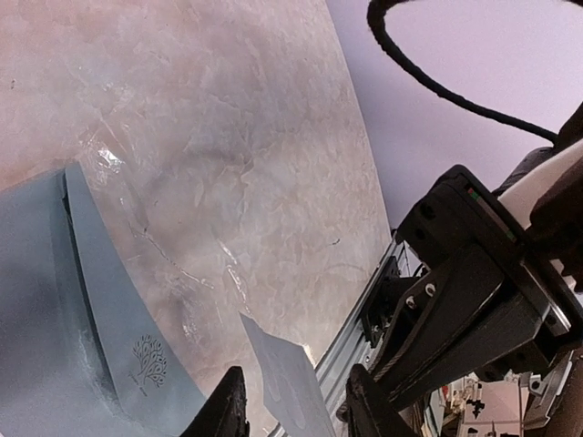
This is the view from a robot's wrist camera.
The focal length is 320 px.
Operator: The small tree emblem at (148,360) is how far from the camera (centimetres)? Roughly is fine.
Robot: 15 cm
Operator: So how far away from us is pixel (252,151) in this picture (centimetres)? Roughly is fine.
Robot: 27 cm
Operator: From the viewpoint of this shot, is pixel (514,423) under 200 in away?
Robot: yep
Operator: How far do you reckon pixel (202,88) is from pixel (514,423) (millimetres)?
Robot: 4414 mm
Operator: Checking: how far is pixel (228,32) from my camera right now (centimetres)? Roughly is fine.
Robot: 26 cm
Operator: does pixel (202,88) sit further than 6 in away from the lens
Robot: yep
